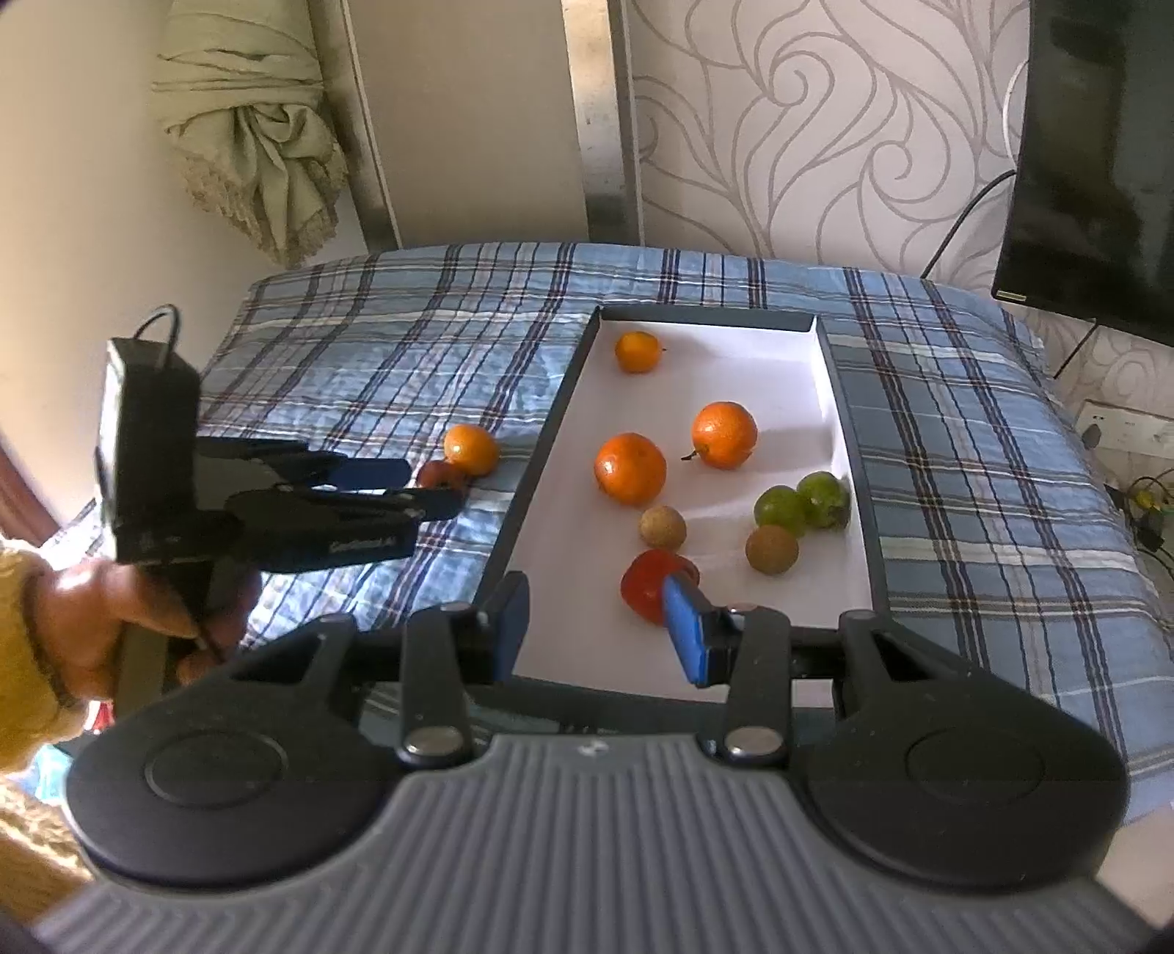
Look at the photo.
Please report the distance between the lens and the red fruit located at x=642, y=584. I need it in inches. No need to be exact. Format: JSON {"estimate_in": 9}
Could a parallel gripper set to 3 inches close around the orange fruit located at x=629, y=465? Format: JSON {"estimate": true}
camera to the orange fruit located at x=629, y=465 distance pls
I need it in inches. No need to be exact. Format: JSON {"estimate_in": 11}
